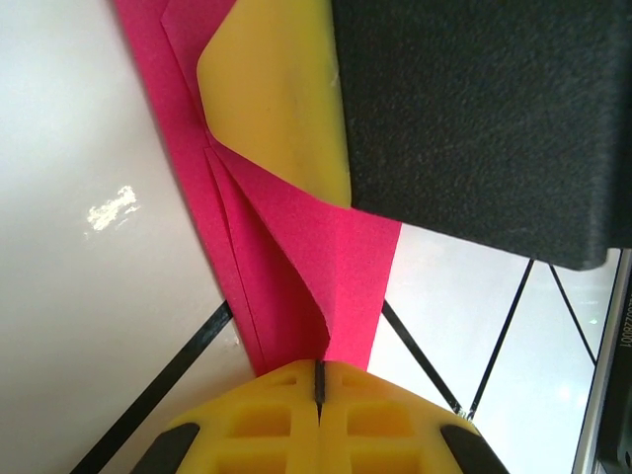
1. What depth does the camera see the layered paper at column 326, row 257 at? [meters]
0.099 meters.
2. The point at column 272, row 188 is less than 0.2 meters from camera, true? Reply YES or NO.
YES.
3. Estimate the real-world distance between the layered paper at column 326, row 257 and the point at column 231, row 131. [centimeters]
4.1 centimeters.
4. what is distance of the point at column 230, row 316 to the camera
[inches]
3.5 inches.
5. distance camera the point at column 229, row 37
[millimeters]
60 millimeters.
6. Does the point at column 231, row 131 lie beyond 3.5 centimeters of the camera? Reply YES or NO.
YES.
